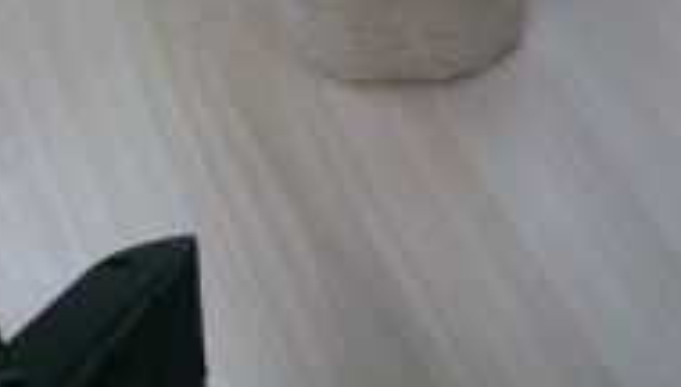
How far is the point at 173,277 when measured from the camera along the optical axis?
0.292ft

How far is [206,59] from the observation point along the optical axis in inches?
7.55

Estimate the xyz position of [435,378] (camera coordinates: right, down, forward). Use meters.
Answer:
(0.020, 0.038, 0.157)

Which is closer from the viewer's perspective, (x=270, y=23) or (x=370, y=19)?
(x=370, y=19)

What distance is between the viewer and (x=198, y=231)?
175mm

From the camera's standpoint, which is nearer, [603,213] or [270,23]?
[603,213]

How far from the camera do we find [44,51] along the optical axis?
0.646 feet

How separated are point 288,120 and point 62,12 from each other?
2.56 inches

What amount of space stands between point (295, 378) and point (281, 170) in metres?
0.05

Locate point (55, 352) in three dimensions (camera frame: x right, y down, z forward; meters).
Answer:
(-0.025, 0.014, 0.071)

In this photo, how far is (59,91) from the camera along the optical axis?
0.631 feet

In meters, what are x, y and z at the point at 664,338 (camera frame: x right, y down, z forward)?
(0.067, 0.030, 0.155)

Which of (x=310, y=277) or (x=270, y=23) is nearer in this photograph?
(x=310, y=277)

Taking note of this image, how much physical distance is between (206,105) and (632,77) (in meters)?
0.10

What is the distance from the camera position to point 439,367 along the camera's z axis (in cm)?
15.8

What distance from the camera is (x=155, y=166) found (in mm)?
182

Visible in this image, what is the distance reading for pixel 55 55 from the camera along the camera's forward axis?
0.20m

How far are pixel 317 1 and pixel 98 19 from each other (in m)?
0.07

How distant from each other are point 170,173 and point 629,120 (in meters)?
0.10

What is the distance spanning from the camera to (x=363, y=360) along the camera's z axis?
16.0 centimetres

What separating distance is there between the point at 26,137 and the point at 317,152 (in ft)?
0.22
